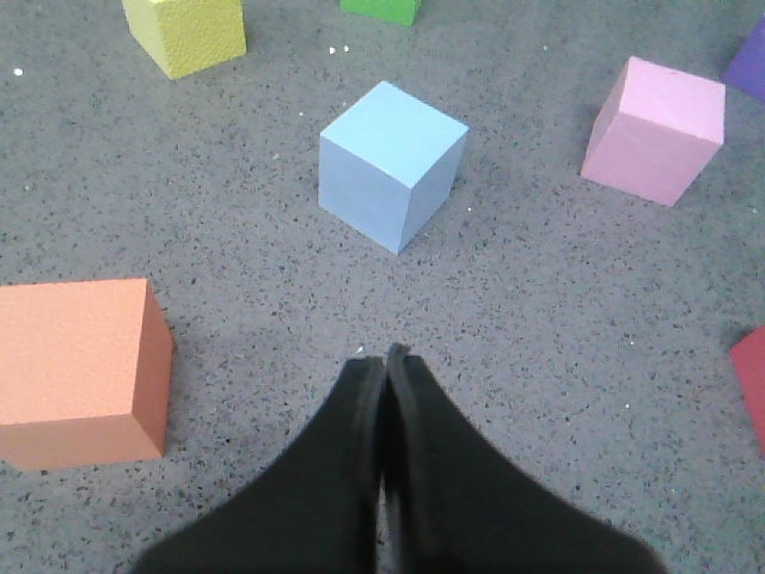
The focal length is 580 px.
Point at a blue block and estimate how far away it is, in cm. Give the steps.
Location: (391, 152)
Edges: (348, 222), (423, 103)
Size in pixels = √((423 − 348)² + (222 − 103)²) = 141 px
True size ≈ 8.1 cm
Distance = focal length × true size ÷ size in pixels = 580 × 8.1 ÷ 141 = 33.3 cm
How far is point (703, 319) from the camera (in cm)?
34.1
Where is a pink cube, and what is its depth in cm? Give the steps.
Location: (660, 124)
Edges: (639, 195), (678, 71)
Size in pixels = √((678 − 639)² + (195 − 71)²) = 130 px
True size ≈ 8.0 cm
Distance = focal length × true size ÷ size in pixels = 580 × 8.0 ÷ 130 = 35.7 cm
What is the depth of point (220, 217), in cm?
34.6
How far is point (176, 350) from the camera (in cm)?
29.6
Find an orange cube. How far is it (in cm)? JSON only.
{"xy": [86, 347], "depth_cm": 22.9}
